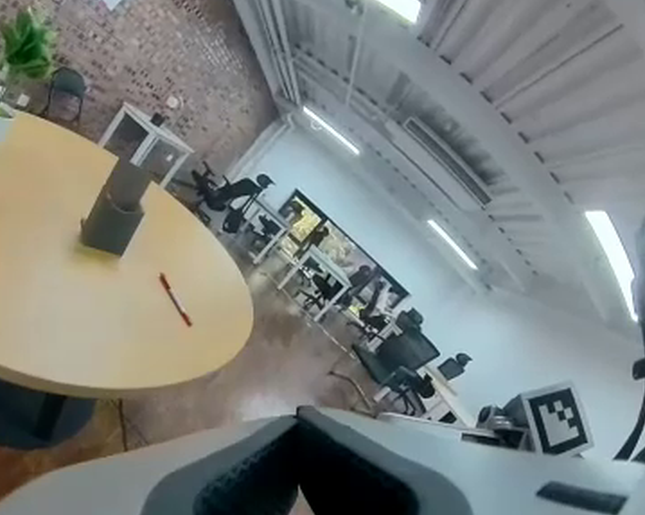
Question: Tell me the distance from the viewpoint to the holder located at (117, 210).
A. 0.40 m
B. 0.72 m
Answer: A.

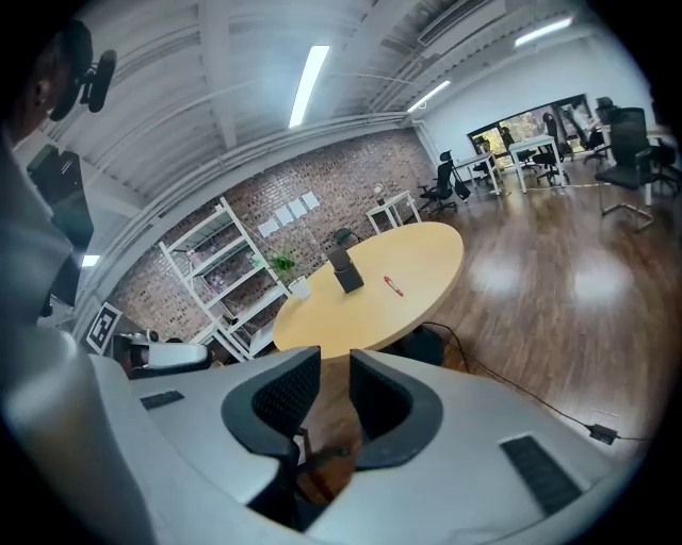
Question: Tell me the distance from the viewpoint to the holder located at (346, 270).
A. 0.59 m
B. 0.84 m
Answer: A.

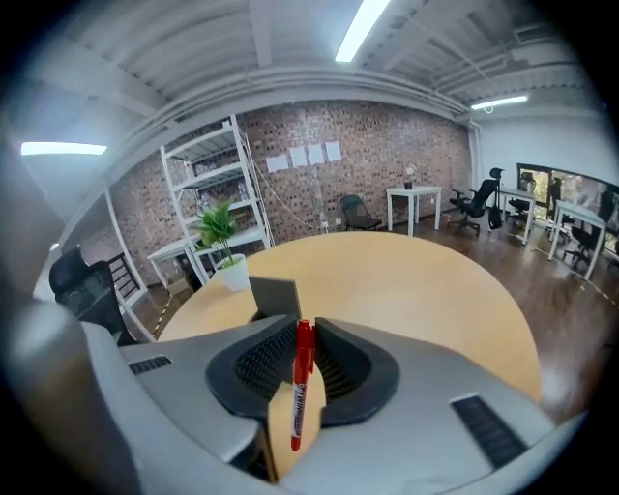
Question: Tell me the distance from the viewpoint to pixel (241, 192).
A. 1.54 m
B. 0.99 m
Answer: A.

